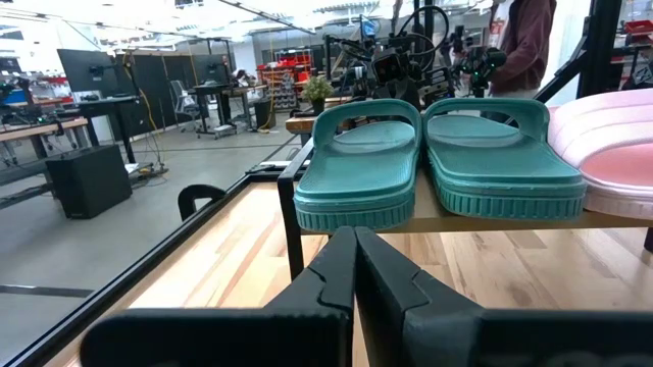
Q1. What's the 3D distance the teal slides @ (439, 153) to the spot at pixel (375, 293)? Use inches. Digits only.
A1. 7.8

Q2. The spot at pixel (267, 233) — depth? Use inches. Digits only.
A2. 22.0

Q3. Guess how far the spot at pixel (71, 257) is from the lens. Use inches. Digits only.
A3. 99.5

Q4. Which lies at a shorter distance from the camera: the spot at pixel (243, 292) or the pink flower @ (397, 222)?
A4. Not found.

